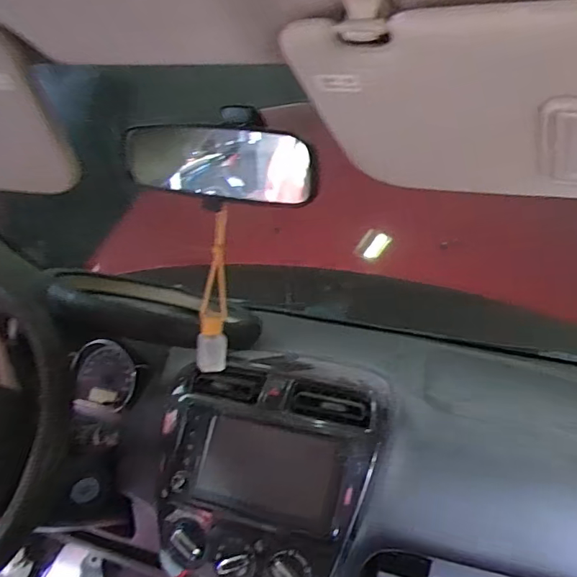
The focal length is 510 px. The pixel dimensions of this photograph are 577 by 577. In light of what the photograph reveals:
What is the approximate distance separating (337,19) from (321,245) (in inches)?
42.08

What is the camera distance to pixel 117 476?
72.0 centimetres

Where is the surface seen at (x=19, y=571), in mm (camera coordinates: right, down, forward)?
(-592, 622, 1111)

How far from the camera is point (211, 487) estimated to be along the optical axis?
61.8 centimetres

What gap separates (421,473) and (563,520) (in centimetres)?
18.5

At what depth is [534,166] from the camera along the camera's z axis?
0.34 m

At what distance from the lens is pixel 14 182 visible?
552 millimetres

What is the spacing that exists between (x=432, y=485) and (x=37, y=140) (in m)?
0.62

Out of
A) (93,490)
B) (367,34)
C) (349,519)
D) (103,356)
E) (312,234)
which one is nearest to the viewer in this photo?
(367,34)

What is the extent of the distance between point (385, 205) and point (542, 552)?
38.89 inches

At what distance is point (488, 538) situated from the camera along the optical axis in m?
0.62

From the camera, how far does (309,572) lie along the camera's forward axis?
56.1 centimetres

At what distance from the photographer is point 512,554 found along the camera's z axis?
2.046ft

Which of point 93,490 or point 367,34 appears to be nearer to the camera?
point 367,34

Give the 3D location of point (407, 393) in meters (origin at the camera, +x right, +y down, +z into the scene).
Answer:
(0.166, 0.146, 0.705)

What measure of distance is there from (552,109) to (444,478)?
461 mm

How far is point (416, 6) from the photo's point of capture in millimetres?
276

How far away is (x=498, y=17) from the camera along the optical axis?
0.27m

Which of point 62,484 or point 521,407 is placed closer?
point 62,484

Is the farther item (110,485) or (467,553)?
(110,485)

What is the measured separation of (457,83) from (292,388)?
0.44 meters

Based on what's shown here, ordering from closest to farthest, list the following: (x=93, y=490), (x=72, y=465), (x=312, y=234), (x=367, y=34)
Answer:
(x=367, y=34) → (x=72, y=465) → (x=93, y=490) → (x=312, y=234)

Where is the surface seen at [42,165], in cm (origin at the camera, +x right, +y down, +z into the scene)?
(-27.8, -13.9, 57.1)
